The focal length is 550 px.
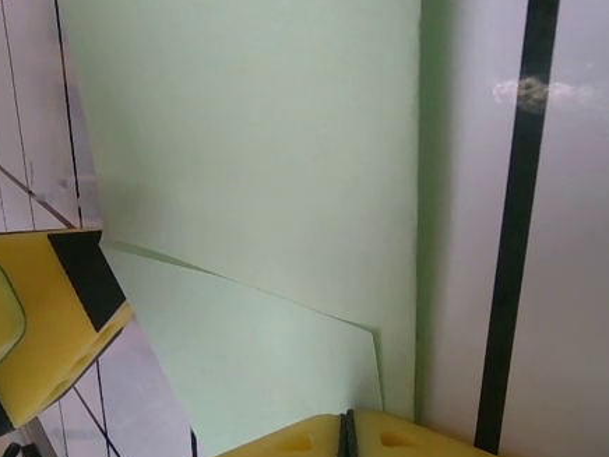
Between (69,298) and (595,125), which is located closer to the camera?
(595,125)

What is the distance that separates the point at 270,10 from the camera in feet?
0.32

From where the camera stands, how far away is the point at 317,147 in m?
0.09

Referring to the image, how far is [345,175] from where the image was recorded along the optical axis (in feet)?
0.29

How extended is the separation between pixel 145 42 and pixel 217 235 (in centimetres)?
5.3

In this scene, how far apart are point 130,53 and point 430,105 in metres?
0.10

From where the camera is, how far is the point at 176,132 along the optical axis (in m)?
0.13

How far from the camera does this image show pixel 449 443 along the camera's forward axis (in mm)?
75

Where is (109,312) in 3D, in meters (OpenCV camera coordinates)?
(-0.053, 0.023, 0.153)

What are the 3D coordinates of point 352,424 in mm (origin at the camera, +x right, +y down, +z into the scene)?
(7, 30, 83)

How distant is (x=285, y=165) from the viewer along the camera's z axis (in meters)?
0.10

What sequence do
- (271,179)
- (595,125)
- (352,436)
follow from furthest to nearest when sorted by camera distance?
1. (271,179)
2. (352,436)
3. (595,125)

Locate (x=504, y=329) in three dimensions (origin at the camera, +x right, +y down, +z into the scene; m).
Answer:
(0.026, 0.013, 0.071)

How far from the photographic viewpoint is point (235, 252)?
0.400ft

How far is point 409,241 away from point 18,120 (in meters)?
0.28

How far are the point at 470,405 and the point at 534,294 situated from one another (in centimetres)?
2.1

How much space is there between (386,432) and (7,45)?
11.64 inches

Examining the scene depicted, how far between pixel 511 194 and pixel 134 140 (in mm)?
114

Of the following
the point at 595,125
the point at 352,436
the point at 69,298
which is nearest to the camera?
the point at 595,125

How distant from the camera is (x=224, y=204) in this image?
12.2 cm

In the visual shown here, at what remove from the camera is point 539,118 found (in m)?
0.06

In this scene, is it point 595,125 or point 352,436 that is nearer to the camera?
point 595,125

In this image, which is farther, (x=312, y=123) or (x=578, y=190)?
(x=312, y=123)
